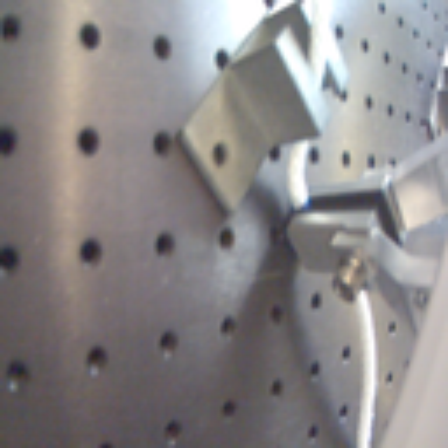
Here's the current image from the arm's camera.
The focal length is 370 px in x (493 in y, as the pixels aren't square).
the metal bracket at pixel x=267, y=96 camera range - 12.5cm.
